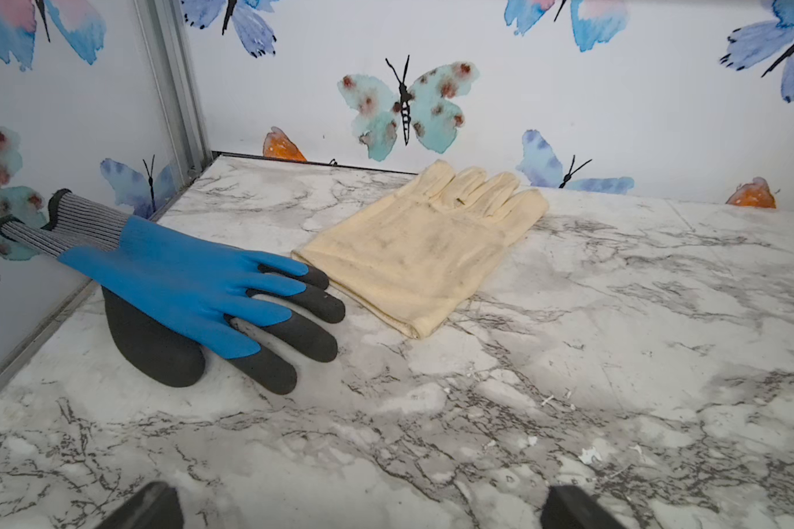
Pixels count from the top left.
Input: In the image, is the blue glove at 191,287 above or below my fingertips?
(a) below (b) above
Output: b
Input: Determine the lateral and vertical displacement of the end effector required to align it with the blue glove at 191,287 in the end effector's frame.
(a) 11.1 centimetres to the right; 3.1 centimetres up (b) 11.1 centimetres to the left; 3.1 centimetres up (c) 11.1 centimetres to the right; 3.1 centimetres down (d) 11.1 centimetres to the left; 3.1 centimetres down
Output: d
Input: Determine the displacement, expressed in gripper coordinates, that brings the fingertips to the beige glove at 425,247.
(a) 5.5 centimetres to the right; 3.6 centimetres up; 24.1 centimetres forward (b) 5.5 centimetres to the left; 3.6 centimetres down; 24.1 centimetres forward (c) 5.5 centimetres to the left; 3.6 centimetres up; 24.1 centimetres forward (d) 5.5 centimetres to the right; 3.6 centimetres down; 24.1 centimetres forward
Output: d
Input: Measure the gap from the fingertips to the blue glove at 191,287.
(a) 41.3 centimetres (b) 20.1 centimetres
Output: b
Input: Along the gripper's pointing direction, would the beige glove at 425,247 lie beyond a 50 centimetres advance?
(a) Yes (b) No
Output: b
